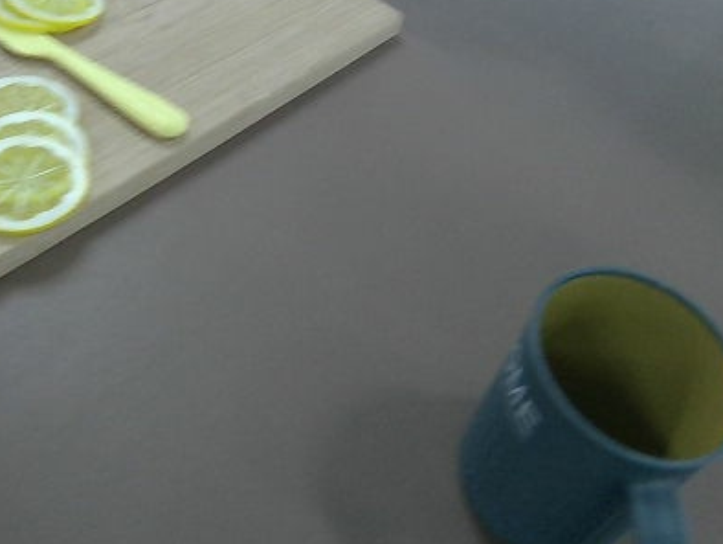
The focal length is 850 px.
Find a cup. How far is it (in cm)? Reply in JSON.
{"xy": [619, 394], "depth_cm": 35.7}
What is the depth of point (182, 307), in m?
0.41
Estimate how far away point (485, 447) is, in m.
0.34
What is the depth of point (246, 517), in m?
0.34
